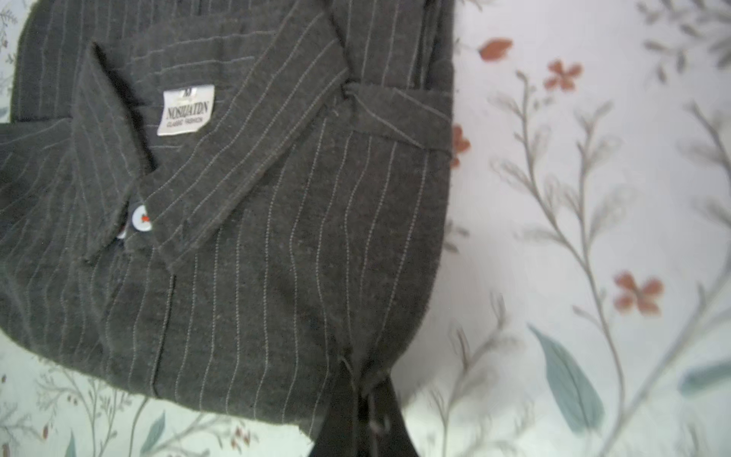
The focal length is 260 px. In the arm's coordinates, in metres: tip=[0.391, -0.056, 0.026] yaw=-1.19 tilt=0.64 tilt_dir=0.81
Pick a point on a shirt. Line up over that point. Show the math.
Shirt: pixel (278, 273)
Spot straight below the gripper: (375, 353)
Error right in the image: about -0.039 m
Error up in the image: about 0.032 m
Image right, in the arm's axes = (cos(yaw), sin(yaw)) = (cos(-1.19), sin(-1.19)) = (0.372, -0.928)
Image up, in the arm's axes = (-sin(yaw), cos(yaw)) = (0.928, 0.372)
Move = error right * image right + error up * image up = -0.039 * (0.372, -0.928) + 0.032 * (0.928, 0.372) = (0.015, 0.048) m
Target = tip + move = (0.391, -0.056) + (0.015, 0.048) = (0.406, -0.008) m
Distance to move = sqrt(0.015^2 + 0.048^2) = 0.050 m
Lined up already (within 0.02 m)? 0.050 >= 0.02, so no
